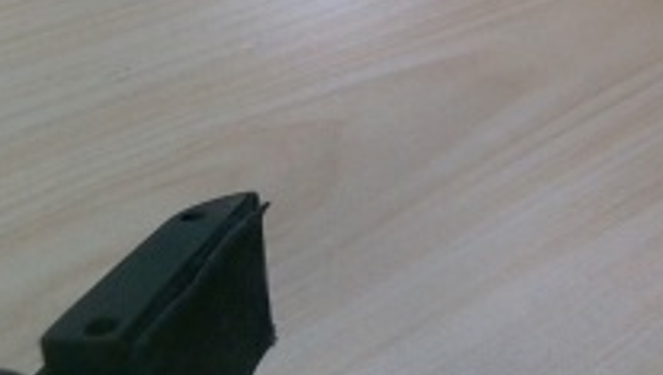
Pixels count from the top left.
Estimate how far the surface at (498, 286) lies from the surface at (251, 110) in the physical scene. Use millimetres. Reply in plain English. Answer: Measured point to point, the surface at (251, 110) and the surface at (498, 286) are 86 millimetres apart.
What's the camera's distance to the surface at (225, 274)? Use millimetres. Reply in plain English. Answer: The depth of the surface at (225, 274) is 89 millimetres.
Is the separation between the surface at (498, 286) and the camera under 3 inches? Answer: no
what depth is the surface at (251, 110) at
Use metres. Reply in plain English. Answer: The camera is separated from the surface at (251, 110) by 0.202 metres.
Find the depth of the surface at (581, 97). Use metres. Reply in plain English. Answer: From the viewpoint of this photo, the surface at (581, 97) is 0.193 metres away.
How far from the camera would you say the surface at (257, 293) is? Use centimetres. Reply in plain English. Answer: The surface at (257, 293) is at a depth of 10.0 centimetres.
